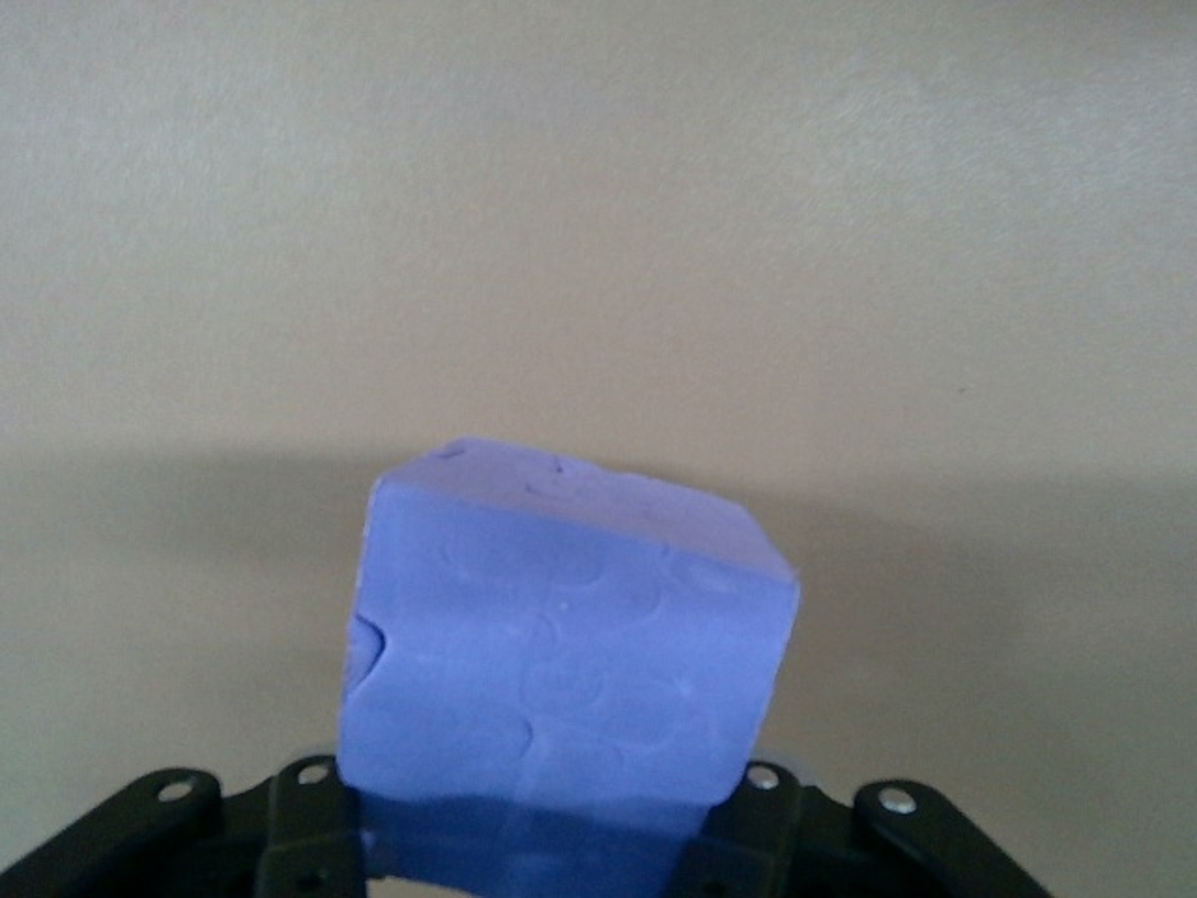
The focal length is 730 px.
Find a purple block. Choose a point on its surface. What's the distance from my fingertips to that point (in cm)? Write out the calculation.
Where the fingertips would meet: pixel (558, 731), depth ~ 16.4 cm
Purple block: pixel (571, 625), depth ~ 9.5 cm
Forward = object depth - fingertip depth = 9.5 - 16.4 = -6.9 cm
Right of the fingertips ~ 0.6 cm
Down from the fingertips ~ -4.0 cm
Straight-line distance = sqrt(forward**2 + right**2 + down**2) = sqrt((-6.9)**2 + 0.6**2 + (-4.0)**2) = 8.0 cm
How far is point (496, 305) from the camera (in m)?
0.19
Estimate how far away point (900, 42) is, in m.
0.17
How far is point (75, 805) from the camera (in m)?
0.23
